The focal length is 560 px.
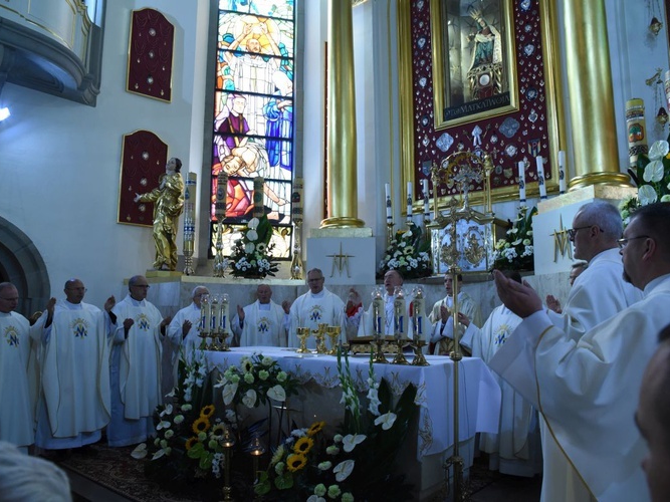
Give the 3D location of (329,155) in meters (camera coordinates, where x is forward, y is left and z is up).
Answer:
(9.73, 0.09, 1.67)

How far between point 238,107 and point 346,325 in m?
6.85

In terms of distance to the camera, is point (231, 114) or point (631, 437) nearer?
point (631, 437)

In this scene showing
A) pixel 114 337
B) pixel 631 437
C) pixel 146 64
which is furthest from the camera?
pixel 146 64

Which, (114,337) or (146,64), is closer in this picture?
(114,337)

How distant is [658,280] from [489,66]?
8555 millimetres

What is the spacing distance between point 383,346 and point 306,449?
0.99 m

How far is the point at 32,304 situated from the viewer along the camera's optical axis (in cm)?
826

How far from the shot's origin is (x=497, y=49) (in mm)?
9662

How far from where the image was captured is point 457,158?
8.65 metres

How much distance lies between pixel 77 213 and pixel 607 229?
27.1 feet

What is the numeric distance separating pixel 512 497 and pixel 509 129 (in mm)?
6608

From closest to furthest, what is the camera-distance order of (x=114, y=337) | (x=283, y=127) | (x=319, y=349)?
(x=319, y=349)
(x=114, y=337)
(x=283, y=127)

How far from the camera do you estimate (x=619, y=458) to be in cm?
168

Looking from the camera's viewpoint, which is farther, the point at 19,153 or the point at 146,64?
the point at 146,64

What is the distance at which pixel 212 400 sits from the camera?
4.88 metres

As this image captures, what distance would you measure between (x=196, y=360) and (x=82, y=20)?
6.49 m

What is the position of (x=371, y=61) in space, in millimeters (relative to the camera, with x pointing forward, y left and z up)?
(10844, -700, 3675)

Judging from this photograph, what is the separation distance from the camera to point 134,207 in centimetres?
953

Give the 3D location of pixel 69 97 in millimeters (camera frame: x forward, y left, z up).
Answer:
(8911, 4254, 2456)

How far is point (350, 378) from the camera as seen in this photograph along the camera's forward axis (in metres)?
3.72

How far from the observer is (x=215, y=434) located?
4319 mm

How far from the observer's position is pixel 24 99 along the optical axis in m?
8.51
